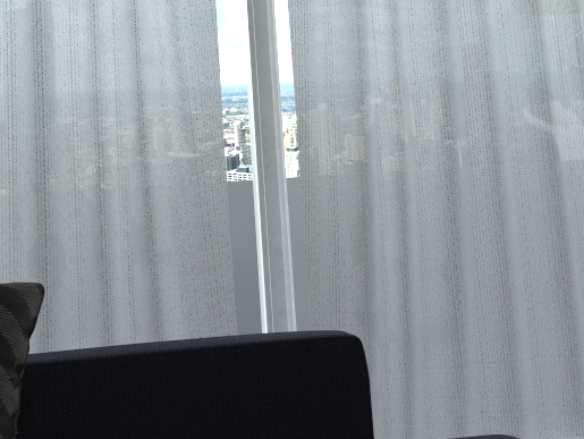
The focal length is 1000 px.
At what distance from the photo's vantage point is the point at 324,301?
2540 millimetres

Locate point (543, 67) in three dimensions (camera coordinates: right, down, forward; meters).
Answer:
(0.67, -0.40, 2.60)

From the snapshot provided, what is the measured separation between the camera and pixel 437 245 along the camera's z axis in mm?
2582

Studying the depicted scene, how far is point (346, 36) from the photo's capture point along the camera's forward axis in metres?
2.56

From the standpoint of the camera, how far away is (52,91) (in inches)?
98.1

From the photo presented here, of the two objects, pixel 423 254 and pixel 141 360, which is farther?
pixel 423 254

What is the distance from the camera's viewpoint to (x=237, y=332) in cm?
265

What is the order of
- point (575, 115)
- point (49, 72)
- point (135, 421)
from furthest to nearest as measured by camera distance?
1. point (575, 115)
2. point (49, 72)
3. point (135, 421)

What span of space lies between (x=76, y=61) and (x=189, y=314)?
0.70m

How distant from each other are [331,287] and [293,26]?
67 centimetres

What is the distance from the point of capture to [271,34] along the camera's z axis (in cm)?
268

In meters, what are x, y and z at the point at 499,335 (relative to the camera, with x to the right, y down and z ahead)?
(0.53, 0.29, 2.58)

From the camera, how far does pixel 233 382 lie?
1888mm

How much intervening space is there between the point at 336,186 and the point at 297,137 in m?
0.26

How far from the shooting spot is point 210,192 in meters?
2.55

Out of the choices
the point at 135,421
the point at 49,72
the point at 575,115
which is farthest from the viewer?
the point at 575,115

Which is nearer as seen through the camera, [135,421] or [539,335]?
[135,421]

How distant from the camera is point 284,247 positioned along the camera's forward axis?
2.65m

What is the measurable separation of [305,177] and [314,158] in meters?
0.06

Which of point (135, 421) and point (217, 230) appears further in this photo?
point (217, 230)

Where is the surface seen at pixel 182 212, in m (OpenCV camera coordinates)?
(-0.28, -0.02, 2.56)

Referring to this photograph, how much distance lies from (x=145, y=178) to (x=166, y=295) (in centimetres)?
29

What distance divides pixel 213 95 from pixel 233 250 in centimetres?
41
